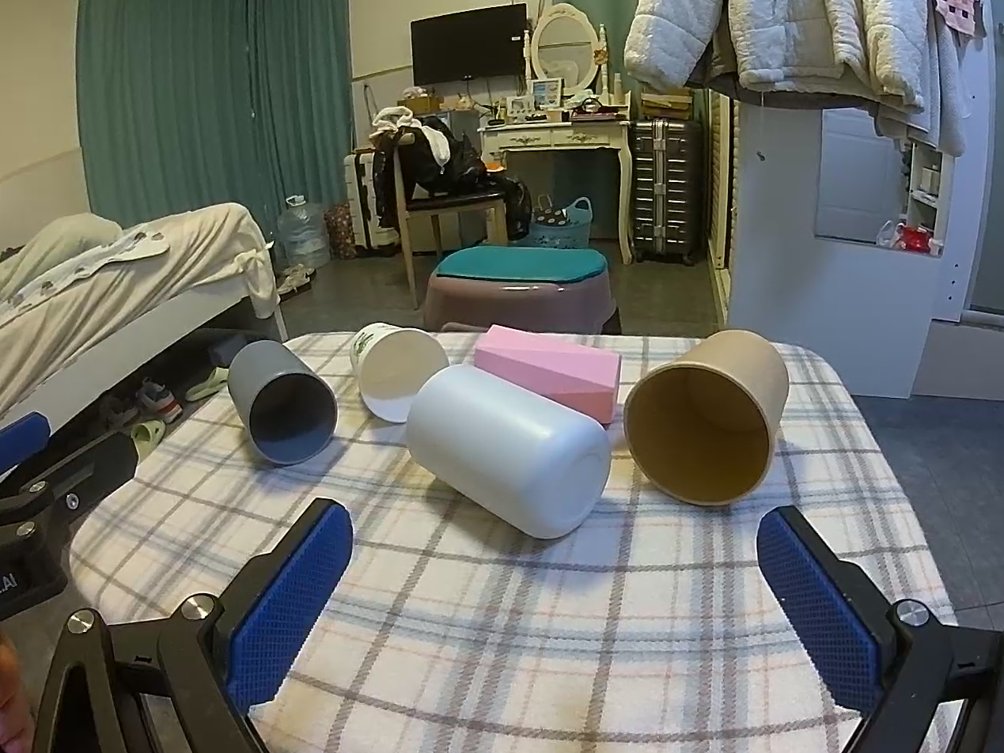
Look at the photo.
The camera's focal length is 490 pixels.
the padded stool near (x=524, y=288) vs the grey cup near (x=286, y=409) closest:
grey cup
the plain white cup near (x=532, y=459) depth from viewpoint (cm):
22.4
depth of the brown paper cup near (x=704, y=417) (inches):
12.6
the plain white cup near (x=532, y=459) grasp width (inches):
2.5
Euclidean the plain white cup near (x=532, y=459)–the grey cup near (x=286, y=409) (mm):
257
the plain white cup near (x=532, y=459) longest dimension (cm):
11.7
